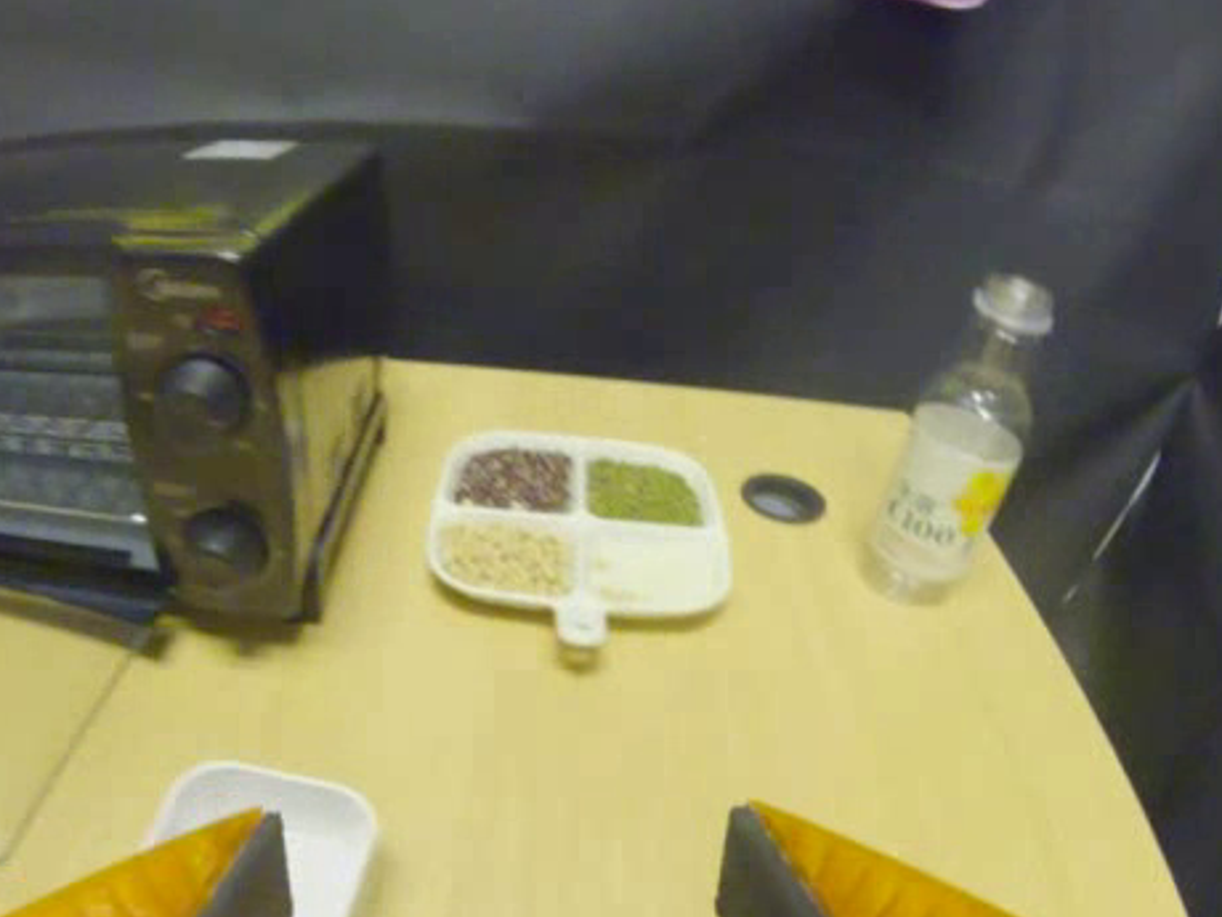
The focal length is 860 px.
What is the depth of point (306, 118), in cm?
57.0
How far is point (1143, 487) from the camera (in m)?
0.713
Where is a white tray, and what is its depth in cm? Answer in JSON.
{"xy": [641, 567], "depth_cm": 41.1}
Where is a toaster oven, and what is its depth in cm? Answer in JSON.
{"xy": [38, 341], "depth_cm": 50.0}
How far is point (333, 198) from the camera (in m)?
0.364
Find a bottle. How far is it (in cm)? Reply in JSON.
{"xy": [973, 415], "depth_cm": 36.1}
